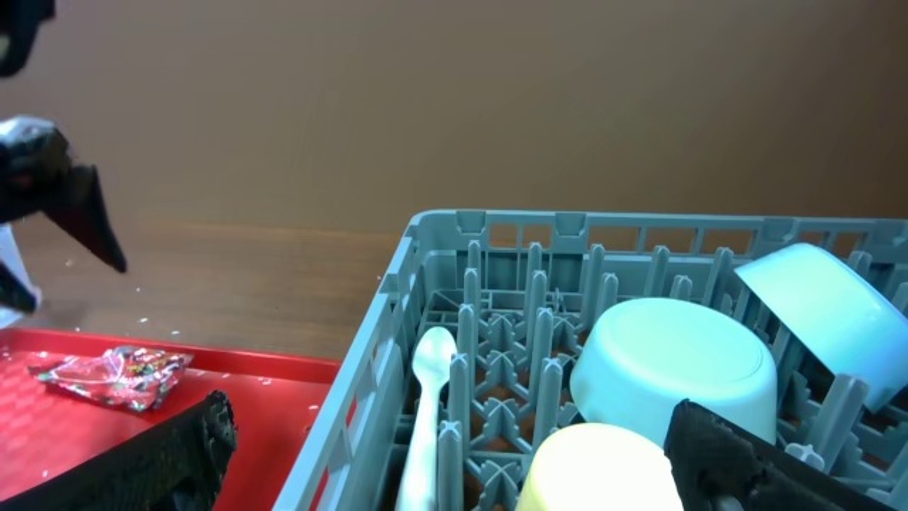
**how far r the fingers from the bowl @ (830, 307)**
About 29.0 centimeters straight-line.

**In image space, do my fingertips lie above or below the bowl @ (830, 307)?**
In the image, the fingertips are below the bowl @ (830, 307).

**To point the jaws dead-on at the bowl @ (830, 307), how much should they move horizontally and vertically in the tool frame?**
You'd move 22.7 centimeters right and 7.1 centimeters down.

